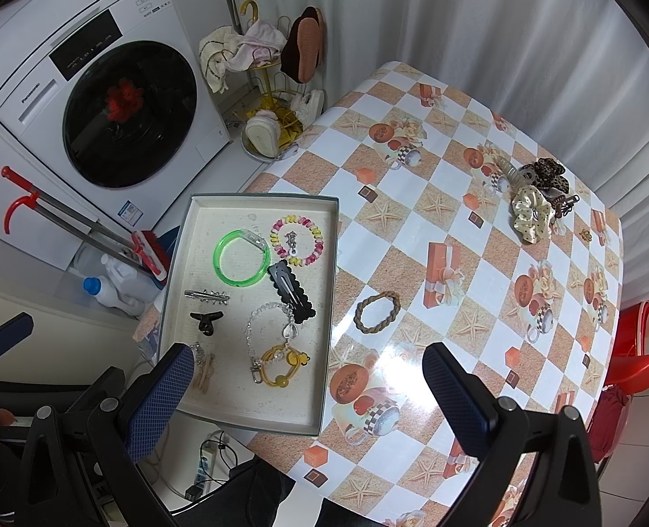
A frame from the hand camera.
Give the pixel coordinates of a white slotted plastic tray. Not in this picture
For the spot at (231, 172) and the spot at (529, 203), which is farther from the camera? The spot at (231, 172)
Distance from the spot at (362, 368) to the spot at (119, 320)? 832 millimeters
